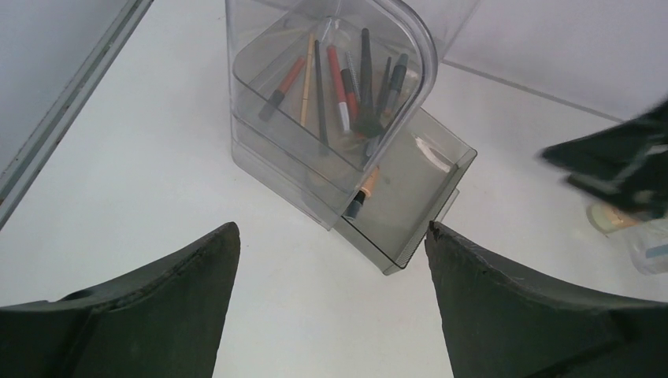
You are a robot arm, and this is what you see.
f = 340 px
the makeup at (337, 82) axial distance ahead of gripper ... 29.2 centimetres
